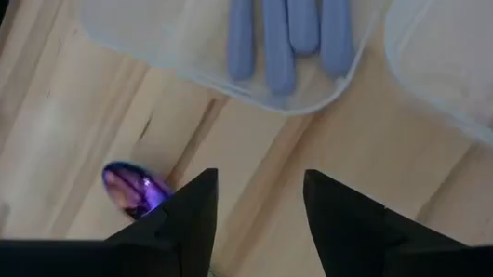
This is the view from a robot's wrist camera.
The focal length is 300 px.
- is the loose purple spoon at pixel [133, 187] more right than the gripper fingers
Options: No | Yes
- No
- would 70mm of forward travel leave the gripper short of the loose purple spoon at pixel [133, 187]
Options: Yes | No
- Yes
